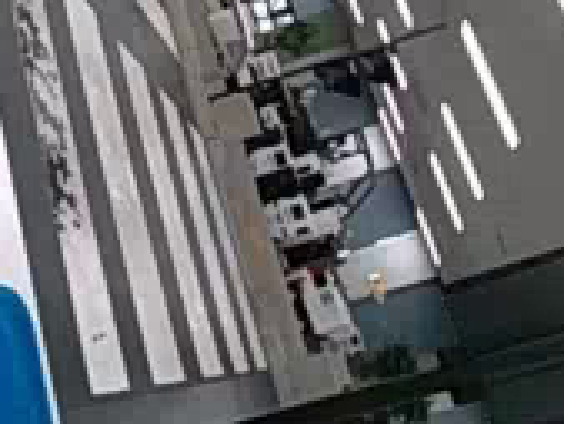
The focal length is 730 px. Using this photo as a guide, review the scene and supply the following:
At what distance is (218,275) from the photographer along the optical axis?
18.477ft

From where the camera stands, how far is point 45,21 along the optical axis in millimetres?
3209

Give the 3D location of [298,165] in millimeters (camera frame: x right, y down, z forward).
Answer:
(193, -646, 9999)

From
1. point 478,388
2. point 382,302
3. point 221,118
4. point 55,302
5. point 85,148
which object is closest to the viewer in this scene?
point 478,388

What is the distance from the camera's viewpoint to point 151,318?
3543mm

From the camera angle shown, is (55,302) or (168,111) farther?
(168,111)

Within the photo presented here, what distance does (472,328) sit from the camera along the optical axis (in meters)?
1.619

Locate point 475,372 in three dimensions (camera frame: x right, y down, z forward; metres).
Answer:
(0.375, 0.315, 1.538)

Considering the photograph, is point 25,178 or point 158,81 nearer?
point 25,178

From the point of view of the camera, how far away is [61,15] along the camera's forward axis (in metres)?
3.526

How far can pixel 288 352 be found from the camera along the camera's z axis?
741.4 cm

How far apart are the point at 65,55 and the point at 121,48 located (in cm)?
134.7

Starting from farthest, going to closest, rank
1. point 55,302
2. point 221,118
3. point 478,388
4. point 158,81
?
1. point 221,118
2. point 158,81
3. point 55,302
4. point 478,388

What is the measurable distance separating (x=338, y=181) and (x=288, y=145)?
0.869 meters

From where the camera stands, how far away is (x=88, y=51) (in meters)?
3.783

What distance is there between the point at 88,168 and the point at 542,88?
3.642 meters

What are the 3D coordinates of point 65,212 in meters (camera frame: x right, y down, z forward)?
(-0.861, 0.002, 2.795)

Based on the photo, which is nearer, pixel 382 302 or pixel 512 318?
pixel 512 318

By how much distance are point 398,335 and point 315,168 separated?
259.6 centimetres

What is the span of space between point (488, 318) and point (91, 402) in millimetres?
1514

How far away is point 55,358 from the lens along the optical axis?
2340 mm

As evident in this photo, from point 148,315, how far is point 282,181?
6600mm

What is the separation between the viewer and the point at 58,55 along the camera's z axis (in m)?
3.288
